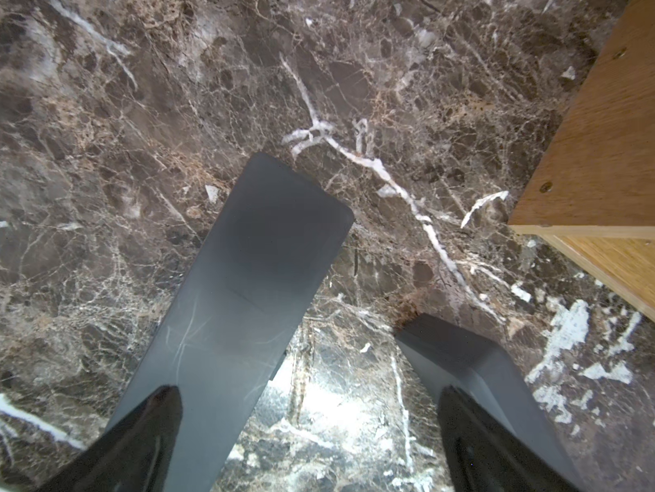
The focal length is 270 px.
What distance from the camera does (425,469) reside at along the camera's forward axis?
8.28 inches

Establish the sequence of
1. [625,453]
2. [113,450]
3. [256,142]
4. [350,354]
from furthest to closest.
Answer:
1. [625,453]
2. [350,354]
3. [256,142]
4. [113,450]

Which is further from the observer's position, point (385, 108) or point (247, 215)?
point (385, 108)

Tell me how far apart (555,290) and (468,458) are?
18.9cm

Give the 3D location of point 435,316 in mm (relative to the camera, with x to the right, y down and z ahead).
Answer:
(76, 47, 202)

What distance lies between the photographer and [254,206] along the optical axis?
0.147 metres

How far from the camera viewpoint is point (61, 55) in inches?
5.76

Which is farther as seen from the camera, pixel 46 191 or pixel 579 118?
pixel 579 118

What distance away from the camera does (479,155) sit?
199 mm

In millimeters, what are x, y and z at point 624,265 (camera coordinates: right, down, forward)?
(202, 12, 202)

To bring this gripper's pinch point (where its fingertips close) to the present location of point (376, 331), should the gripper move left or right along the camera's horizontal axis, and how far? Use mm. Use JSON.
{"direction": "right", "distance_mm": 40}

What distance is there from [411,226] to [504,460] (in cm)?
13.9

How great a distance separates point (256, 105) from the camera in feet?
0.553

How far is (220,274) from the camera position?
0.145 m

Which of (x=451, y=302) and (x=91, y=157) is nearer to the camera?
(x=91, y=157)

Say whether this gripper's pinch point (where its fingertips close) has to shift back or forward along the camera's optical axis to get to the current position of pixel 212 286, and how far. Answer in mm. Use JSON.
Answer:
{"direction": "forward", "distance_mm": 49}

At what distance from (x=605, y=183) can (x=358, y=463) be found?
0.730 ft

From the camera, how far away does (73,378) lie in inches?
6.29

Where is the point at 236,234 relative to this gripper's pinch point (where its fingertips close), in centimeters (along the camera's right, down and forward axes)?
(-4.3, -5.6, 5.0)

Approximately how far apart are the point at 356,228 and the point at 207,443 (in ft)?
0.485

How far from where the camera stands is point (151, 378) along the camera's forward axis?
0.141 meters

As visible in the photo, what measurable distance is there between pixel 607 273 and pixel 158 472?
27.2cm

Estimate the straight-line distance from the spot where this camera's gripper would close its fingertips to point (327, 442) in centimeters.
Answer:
12.6

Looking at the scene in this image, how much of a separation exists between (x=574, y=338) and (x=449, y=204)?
0.144 m

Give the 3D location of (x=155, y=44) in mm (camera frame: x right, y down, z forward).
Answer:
(-102, -111, 155)

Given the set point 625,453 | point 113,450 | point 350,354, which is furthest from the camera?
point 625,453

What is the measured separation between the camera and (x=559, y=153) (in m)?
0.197
